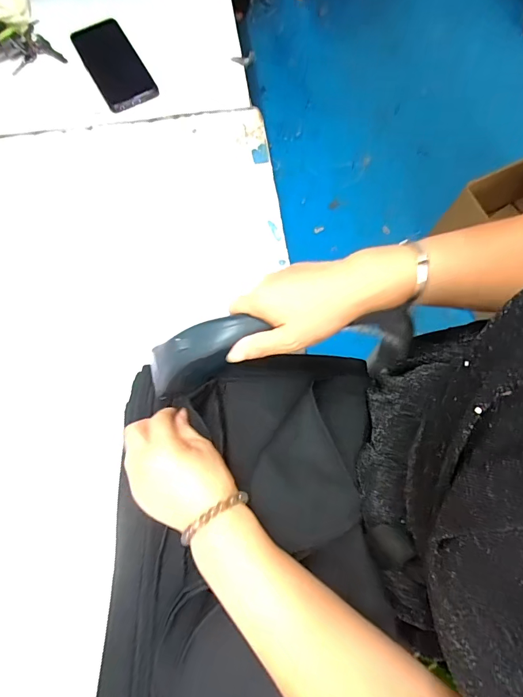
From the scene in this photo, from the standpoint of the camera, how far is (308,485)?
1.234 feet

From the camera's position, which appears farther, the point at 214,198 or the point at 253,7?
the point at 253,7

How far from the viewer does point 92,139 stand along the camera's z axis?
0.564m

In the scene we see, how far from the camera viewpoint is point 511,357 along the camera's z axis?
180 millimetres

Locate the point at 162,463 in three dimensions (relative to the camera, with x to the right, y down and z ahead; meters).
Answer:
(-0.087, 0.101, 0.344)

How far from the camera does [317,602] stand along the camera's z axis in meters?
0.286

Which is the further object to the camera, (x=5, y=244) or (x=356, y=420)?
(x=5, y=244)

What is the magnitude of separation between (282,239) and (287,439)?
10.28 inches

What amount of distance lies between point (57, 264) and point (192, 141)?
0.923ft

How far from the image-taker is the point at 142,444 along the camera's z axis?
0.357m

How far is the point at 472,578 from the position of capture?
0.157m

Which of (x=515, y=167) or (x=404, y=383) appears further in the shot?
(x=515, y=167)

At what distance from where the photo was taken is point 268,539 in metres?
0.325

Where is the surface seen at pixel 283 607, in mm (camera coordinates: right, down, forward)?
(16, 187, 282)

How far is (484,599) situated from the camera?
0.150 meters

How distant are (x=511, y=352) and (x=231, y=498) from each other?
0.808 feet

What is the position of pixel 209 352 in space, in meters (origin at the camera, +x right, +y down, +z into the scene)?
(-0.047, 0.003, 0.357)

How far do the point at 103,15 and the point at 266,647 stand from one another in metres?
0.866

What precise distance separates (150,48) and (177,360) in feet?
1.869

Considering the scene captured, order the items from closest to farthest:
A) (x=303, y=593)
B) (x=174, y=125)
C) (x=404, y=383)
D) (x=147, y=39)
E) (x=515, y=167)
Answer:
1. (x=303, y=593)
2. (x=404, y=383)
3. (x=174, y=125)
4. (x=147, y=39)
5. (x=515, y=167)

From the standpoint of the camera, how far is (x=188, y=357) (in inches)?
14.16

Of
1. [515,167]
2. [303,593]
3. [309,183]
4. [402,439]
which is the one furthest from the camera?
[309,183]

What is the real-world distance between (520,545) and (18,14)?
0.879 meters
